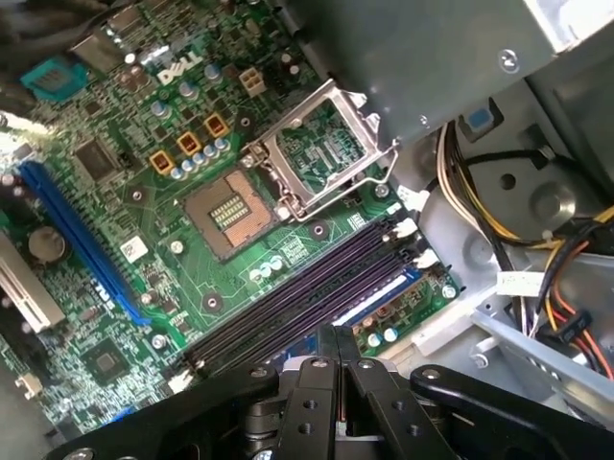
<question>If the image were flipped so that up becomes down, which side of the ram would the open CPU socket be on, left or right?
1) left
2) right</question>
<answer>1)</answer>
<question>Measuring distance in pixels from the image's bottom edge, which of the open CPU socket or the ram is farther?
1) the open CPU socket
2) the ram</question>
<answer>1)</answer>
